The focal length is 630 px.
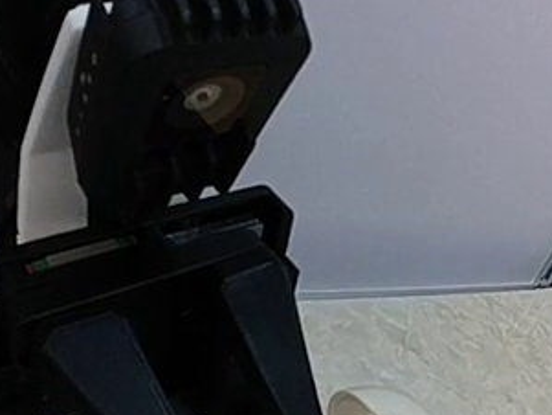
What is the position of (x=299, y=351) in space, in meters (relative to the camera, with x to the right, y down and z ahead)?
(0.005, 0.034, 0.146)

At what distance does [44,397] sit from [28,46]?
0.101 meters

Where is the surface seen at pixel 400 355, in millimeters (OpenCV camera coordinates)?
(133, 161, 657)

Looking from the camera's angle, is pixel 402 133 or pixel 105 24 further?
pixel 402 133

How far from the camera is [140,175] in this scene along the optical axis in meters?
0.118

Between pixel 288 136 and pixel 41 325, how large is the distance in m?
0.507

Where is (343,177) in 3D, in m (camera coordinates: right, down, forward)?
(0.073, -0.033, 0.673)

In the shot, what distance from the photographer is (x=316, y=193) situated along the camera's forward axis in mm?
680

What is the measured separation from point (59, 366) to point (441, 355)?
1.984 ft

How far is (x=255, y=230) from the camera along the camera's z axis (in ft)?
0.585

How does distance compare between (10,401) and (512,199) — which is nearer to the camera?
(10,401)

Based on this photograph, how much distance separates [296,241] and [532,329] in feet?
1.063

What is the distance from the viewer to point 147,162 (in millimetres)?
117

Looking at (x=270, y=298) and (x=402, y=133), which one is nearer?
(x=270, y=298)

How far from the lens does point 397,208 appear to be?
72.1cm

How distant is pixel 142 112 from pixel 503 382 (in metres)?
0.650

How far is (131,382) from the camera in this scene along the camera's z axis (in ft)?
0.419

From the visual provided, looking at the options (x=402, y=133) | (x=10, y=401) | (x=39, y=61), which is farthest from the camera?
(x=402, y=133)

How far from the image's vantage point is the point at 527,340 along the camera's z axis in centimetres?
71.6

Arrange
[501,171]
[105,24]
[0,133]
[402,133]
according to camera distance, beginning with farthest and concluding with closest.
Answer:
[501,171], [402,133], [0,133], [105,24]

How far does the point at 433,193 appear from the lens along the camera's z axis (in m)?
0.723

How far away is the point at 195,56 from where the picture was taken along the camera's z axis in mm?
95

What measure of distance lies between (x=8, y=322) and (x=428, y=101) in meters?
0.569
